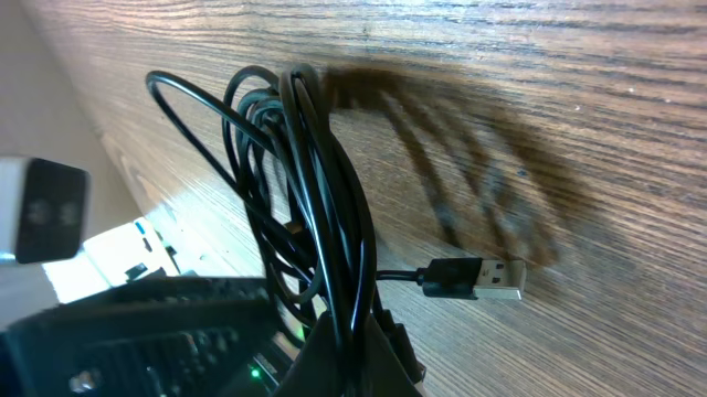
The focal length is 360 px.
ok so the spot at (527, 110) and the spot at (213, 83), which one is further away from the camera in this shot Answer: The farther one is the spot at (213, 83).
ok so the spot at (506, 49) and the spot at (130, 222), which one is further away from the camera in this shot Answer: The farther one is the spot at (130, 222).
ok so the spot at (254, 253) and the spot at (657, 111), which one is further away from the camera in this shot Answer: The farther one is the spot at (254, 253).
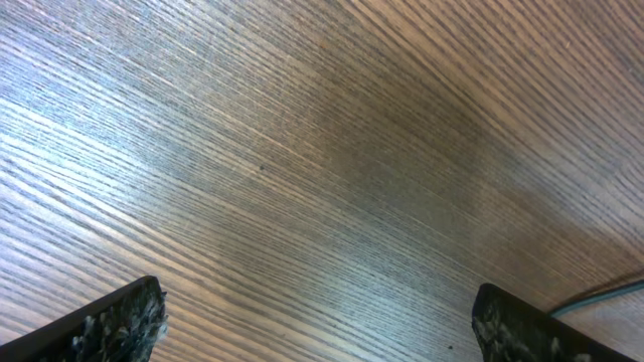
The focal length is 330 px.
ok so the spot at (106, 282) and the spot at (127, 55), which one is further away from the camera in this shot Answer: The farther one is the spot at (106, 282).
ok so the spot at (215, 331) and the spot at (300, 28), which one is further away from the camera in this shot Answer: The farther one is the spot at (215, 331).
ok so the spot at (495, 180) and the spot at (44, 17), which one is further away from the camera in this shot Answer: The farther one is the spot at (495, 180).
